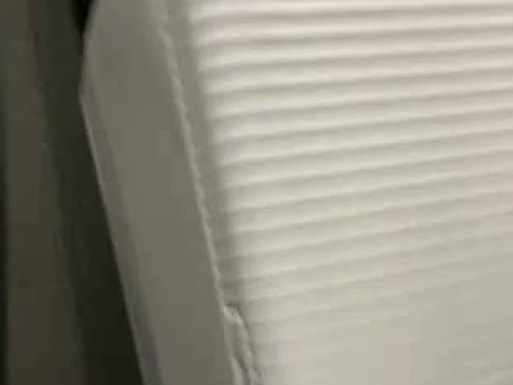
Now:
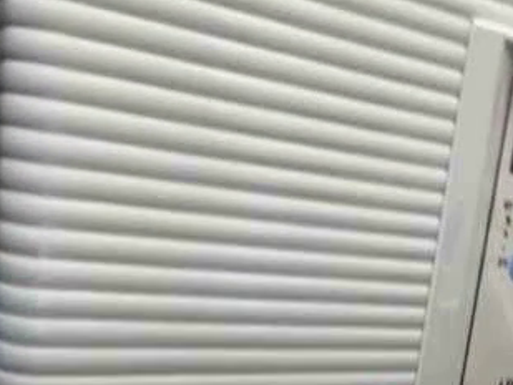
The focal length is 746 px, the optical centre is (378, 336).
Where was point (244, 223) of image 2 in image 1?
[407, 242]
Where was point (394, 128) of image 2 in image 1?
[499, 135]
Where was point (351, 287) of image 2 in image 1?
[501, 269]
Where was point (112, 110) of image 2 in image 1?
[297, 188]
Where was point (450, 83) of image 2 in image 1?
out of view
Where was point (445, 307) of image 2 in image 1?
out of view
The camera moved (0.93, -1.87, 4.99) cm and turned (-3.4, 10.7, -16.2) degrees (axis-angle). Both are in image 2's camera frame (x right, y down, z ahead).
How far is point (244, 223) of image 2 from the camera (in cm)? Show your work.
Same point in image 1: (407, 242)
Lens distortion: small
Corrected for the turn = (407, 242) rotated by (3.4, -10.7, 16.2) degrees = (300, 189)
Parallax in x = 300 - 244 = 56 px
Pixels from centre = 300 - 378 = -78 px
Depth = (focal length × move right - pixels from centre × move ahead) / parallax = (746 × 0.93 - (-78) × 4.99) / 56 = (693.78 - (-389.22)) / 56 = 1083 / 56 = 19.3 cm
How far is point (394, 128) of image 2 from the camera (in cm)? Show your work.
Same point in image 1: (499, 135)
Lens distortion: small
Corrected for the turn = (499, 135) rotated by (3.4, -10.7, 16.2) degrees = (418, 114)
Parallax in x = 418 - 394 = 24 px
Pixels from centre = 418 - 378 = 40 px
Depth = (focal length × move right - pixels from centre × move ahead) / parallax = (746 × 0.93 - 40 × 4.99) / 24 = (693.78 - 199.6) / 24 = 494.18 / 24 = 20.6 cm
